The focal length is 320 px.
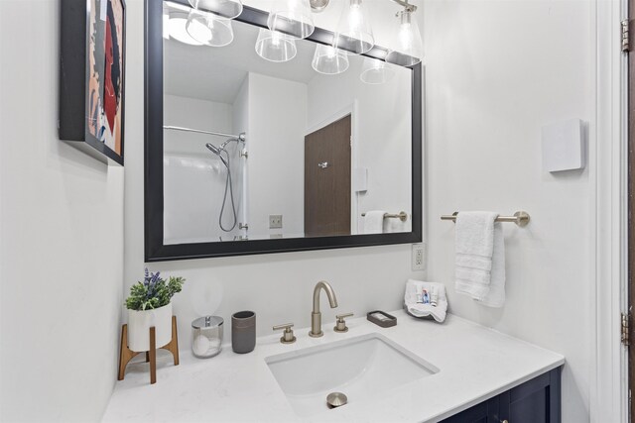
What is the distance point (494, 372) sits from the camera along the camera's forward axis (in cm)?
91

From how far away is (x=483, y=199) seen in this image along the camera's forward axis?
1.27 metres

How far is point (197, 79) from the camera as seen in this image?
1.08 meters

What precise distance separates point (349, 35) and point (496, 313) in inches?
47.3

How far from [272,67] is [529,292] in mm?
1246

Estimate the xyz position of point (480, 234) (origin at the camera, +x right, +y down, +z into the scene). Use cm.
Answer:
(62, 9, 120)

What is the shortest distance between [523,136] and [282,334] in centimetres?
113

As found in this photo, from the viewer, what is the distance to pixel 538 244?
3.58 feet

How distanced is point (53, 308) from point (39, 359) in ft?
0.23

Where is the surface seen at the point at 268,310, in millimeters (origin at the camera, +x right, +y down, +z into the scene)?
(-182, 368, 1174)

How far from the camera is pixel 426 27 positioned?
5.03 ft

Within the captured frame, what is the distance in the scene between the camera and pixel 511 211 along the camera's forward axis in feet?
3.83

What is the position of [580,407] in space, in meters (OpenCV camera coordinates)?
(0.81, 0.61, 0.98)

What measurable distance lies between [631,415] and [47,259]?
1.43m

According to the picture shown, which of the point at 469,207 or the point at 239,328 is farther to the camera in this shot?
the point at 469,207

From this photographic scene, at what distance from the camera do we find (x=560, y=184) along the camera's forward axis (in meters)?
1.03

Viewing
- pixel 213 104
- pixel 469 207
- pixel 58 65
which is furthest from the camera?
pixel 469 207

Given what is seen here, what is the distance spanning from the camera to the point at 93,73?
54 cm

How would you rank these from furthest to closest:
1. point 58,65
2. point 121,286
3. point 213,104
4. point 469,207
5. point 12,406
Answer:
point 469,207 → point 213,104 → point 121,286 → point 58,65 → point 12,406

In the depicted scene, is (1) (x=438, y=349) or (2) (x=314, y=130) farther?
(2) (x=314, y=130)

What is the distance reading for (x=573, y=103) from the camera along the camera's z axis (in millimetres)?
996

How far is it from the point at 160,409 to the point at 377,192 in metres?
1.08

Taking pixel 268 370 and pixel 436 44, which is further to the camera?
pixel 436 44
